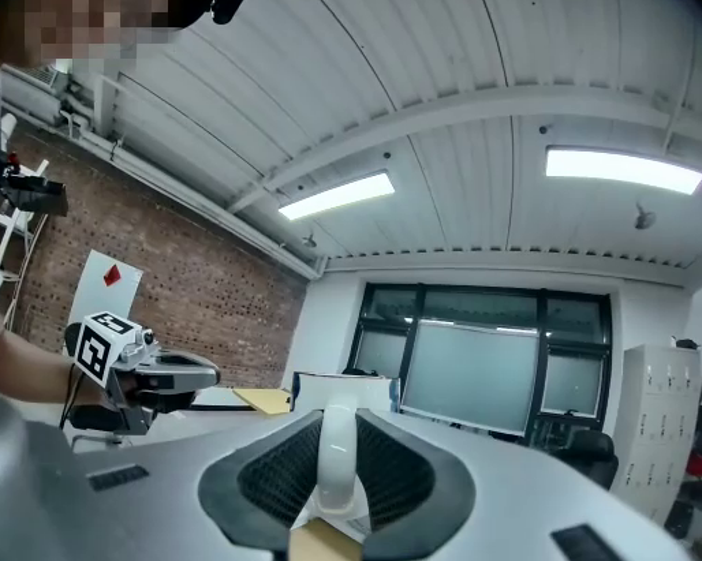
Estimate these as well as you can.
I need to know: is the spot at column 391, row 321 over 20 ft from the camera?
Nope
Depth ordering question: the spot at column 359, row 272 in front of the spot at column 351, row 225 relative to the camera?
Nope
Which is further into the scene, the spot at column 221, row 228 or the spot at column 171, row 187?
The spot at column 221, row 228
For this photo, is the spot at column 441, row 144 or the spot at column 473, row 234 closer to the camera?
The spot at column 441, row 144
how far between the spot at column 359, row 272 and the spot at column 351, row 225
Approximately 3.1 ft
